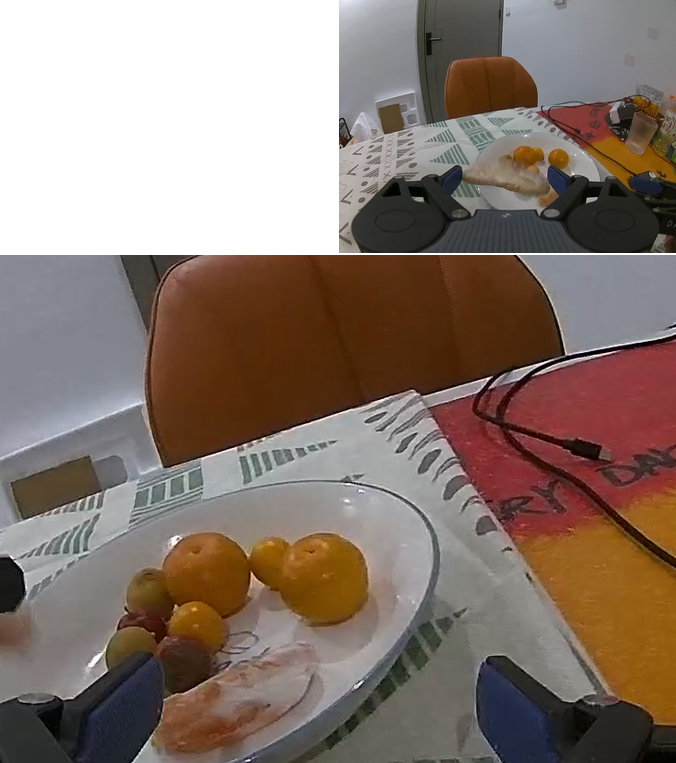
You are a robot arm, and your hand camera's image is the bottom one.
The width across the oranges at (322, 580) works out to 0.040 m.
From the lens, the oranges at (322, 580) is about 0.281 m away.
